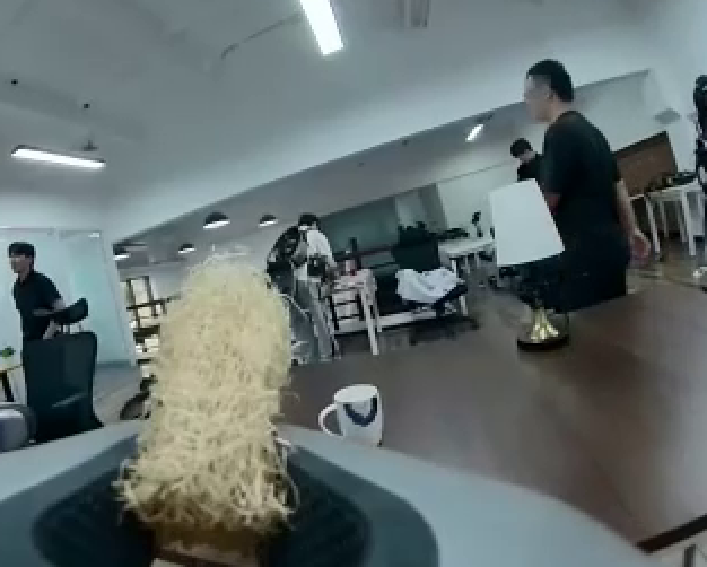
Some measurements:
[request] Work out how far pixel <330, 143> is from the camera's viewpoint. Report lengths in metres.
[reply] approximately 4.14 metres
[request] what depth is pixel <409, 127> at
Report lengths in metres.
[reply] approximately 4.01 metres
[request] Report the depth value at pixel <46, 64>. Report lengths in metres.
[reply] approximately 2.11 metres
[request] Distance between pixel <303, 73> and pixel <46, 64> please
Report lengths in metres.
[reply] approximately 3.12 metres
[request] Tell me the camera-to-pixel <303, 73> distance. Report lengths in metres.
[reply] approximately 4.00 metres
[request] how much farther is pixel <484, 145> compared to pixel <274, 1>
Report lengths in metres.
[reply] approximately 3.53 metres
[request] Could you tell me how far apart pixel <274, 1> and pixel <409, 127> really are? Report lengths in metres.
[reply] approximately 2.07 metres
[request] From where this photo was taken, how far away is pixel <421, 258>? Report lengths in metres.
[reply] approximately 3.92 metres
